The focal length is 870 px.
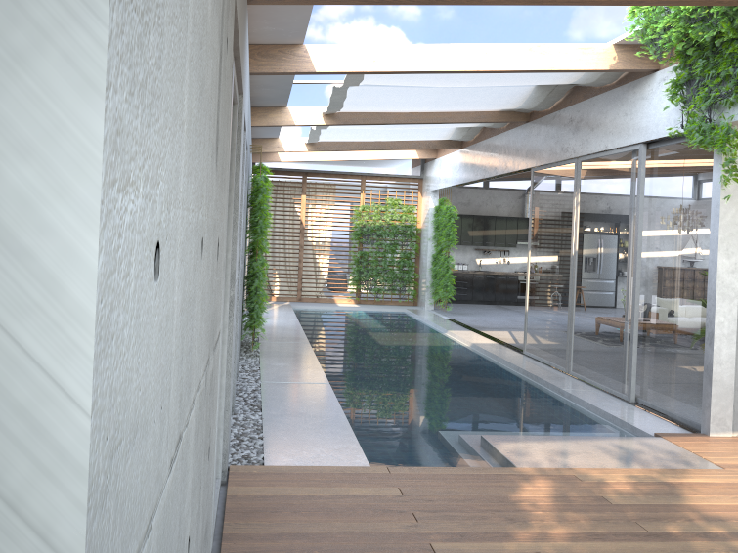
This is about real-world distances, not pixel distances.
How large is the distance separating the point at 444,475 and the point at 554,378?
496 centimetres

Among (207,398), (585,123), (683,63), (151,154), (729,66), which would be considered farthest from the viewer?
(585,123)

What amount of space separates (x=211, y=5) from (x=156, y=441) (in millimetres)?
1020

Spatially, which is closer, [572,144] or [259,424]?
[259,424]

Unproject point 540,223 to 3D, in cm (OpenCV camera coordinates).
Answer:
(242, -75, 1220)

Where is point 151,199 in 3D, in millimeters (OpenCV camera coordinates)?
(-226, -80, 902)

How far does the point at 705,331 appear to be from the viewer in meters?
7.84

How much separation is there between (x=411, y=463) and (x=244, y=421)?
1586mm

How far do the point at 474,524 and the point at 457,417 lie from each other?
3364mm

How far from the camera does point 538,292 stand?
12.2 meters

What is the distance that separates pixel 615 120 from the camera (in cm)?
968

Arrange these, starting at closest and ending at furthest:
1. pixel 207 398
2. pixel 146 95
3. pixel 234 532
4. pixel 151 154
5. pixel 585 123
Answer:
pixel 146 95 → pixel 151 154 → pixel 207 398 → pixel 234 532 → pixel 585 123

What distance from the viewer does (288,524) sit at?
190 inches

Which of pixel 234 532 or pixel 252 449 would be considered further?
pixel 252 449

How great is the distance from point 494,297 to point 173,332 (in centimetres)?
2135

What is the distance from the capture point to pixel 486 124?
14.0 m

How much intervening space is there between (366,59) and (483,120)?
480 centimetres

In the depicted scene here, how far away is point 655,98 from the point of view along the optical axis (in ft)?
28.6

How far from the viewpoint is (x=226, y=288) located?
5.48 meters

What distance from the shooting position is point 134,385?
835mm

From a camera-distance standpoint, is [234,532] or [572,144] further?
[572,144]

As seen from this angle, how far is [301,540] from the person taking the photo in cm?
457

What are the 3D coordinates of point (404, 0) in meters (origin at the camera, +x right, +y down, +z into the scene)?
(0.23, -1.84, 5.69)
